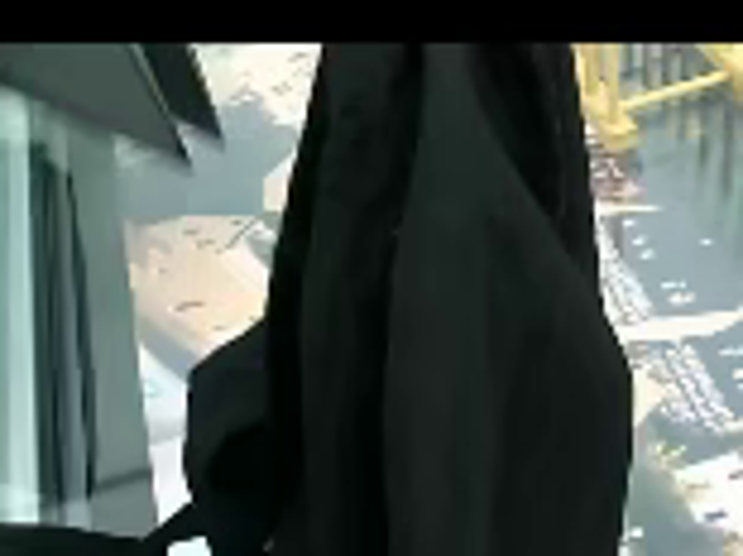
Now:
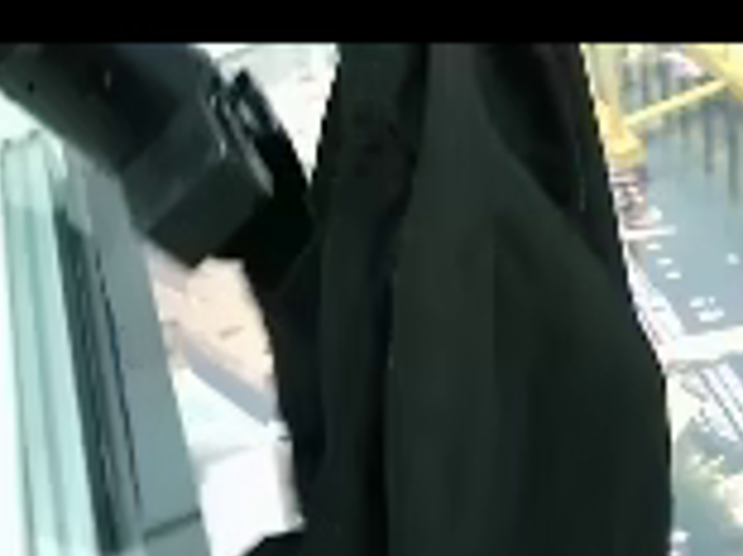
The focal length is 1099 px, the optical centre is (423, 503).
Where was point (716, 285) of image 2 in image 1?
[689, 268]
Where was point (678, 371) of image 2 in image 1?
[641, 354]
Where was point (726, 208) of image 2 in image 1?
[711, 196]
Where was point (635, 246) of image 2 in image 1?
[610, 223]
